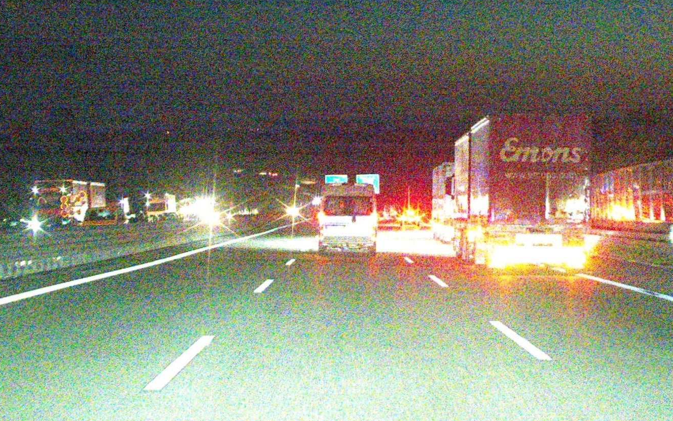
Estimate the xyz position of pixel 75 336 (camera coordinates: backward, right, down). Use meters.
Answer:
(-21.01, -3.14, 1.50)

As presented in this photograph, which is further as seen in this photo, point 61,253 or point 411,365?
point 61,253

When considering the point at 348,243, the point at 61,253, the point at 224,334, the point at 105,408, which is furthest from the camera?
the point at 348,243

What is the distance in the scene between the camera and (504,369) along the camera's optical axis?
56.6ft

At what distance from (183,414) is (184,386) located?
2.11 m

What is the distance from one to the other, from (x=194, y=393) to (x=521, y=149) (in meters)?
28.0

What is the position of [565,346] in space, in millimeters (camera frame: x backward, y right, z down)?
(-20375, 2690, 1581)

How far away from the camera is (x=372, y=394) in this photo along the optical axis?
14830 mm

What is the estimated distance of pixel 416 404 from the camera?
46.0ft

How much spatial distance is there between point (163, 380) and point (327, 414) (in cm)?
288

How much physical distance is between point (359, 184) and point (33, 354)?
4062 centimetres

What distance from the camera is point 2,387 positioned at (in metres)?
15.2

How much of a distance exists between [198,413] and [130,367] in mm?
4057

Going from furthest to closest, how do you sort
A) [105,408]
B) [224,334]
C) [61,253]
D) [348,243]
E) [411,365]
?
[348,243], [61,253], [224,334], [411,365], [105,408]

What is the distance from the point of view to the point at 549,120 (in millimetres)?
42024

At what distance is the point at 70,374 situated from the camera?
638 inches

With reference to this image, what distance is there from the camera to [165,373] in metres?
16.5

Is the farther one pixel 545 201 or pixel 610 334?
pixel 545 201

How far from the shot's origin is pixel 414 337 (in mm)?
21649

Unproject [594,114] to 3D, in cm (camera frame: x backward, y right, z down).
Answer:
(-4205, 623, -230)

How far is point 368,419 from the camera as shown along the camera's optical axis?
13051mm

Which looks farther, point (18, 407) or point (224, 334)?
point (224, 334)

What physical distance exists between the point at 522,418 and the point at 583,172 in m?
29.4
